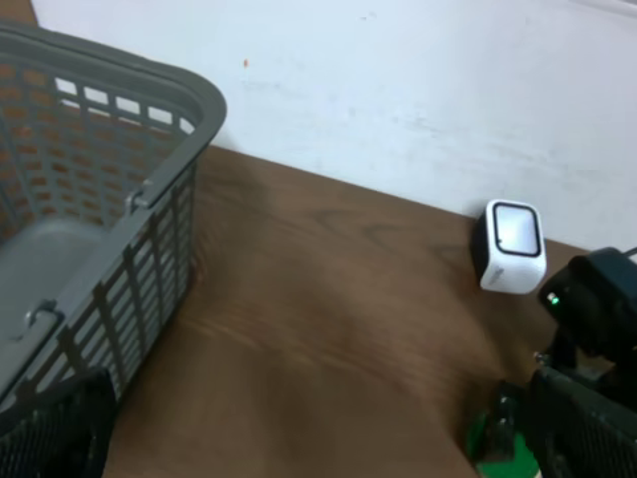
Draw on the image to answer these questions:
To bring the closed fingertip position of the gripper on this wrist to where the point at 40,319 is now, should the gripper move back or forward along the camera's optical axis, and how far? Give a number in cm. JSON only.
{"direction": "forward", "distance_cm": 12.5}

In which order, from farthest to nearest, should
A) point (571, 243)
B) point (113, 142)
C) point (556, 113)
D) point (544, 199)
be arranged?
point (571, 243)
point (544, 199)
point (556, 113)
point (113, 142)

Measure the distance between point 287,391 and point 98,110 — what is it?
14.38 inches

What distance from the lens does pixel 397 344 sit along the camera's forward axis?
1.858 feet

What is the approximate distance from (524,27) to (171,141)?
0.447m

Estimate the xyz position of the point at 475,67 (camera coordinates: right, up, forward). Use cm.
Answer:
(21.2, 23.2, 58.0)

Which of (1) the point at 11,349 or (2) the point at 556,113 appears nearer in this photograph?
(1) the point at 11,349

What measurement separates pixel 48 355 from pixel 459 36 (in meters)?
0.566

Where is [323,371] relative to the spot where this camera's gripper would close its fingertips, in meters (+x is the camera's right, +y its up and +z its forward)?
(0.007, -0.127, 0.429)

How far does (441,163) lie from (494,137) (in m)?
0.089

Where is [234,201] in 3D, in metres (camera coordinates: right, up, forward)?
(-0.135, 0.061, 0.692)

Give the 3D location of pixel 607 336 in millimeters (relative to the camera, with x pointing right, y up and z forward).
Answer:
(202, -68, 299)

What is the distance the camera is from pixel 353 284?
617 millimetres

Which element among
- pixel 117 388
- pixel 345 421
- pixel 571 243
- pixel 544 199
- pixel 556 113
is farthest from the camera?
pixel 571 243

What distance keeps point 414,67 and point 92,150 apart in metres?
0.429

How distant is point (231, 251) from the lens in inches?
24.52

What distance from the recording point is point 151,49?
0.678m

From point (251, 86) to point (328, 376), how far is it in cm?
45.3

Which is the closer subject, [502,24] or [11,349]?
[11,349]

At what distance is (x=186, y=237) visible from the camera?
1.469 feet

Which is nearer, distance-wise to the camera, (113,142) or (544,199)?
(113,142)

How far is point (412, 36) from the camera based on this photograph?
0.572 m

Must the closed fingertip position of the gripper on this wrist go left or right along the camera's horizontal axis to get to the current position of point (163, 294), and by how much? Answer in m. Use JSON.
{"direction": "left", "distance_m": 0.157}

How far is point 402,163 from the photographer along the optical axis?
714mm

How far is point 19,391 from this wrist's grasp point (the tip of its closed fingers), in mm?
221

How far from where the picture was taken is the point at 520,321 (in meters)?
0.622

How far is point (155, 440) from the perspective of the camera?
1.456 ft
